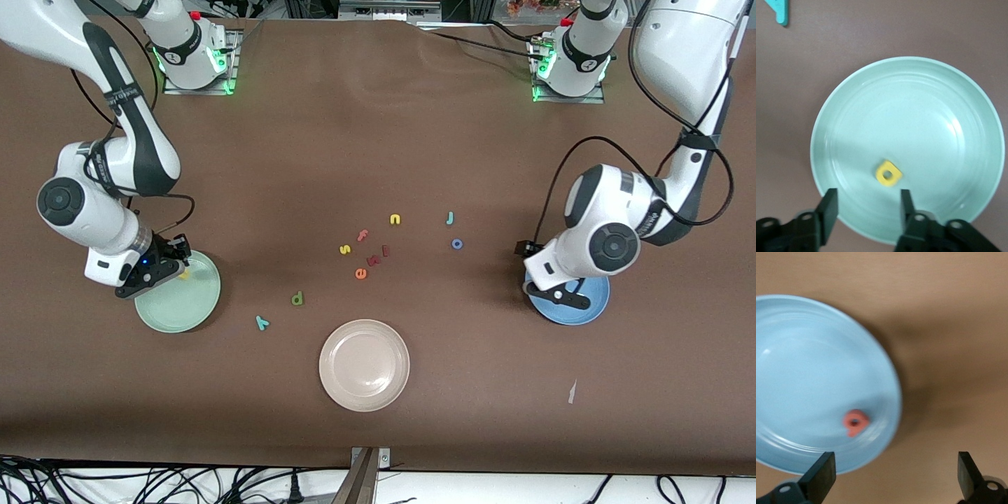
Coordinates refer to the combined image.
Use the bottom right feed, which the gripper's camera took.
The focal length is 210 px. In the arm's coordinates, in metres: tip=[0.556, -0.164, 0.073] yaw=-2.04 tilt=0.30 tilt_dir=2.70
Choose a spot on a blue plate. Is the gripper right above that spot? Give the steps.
Blue plate: pixel (791, 380)
Spot straight below the gripper: (899, 417)
Gap right in the image ≈ -0.115 m
Gap up in the image ≈ 0.036 m
Image right, in the arm's axes = (cos(yaw), sin(yaw)) = (cos(-2.04), sin(-2.04)) = (-0.452, -0.892)
Image up, in the arm's axes = (-sin(yaw), cos(yaw)) = (0.892, -0.452)
Move = gap right × image right + gap up × image up = -0.115 × (-0.452, -0.892) + 0.036 × (0.892, -0.452) = (0.084, 0.086) m
Goal = tip + move = (0.556, -0.164) + (0.084, 0.086) = (0.640, -0.078) m
Distance to move = √(0.084² + 0.086²) = 0.120 m
Lined up (within 0.02 m)? 0.120 ≥ 0.02, so no
